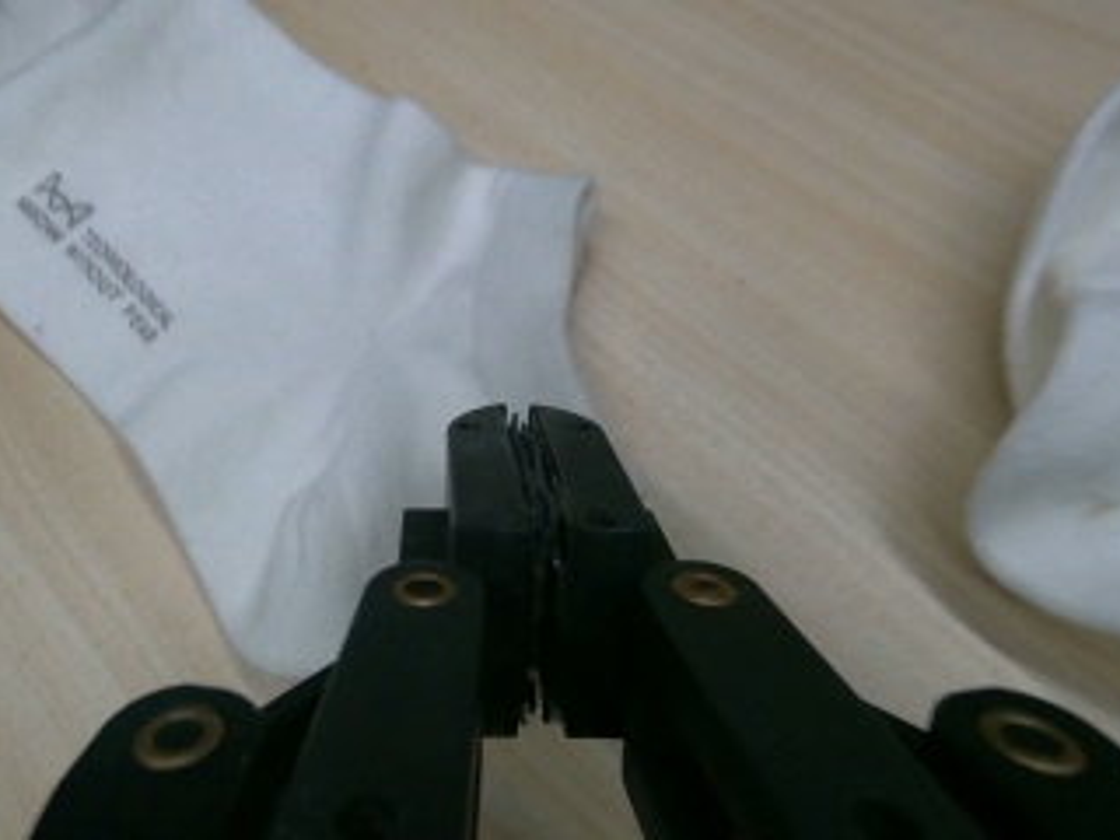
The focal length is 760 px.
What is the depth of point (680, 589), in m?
0.07
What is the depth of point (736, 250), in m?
0.14
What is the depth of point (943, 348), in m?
0.12
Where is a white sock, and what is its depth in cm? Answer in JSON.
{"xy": [1083, 498], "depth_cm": 10.1}
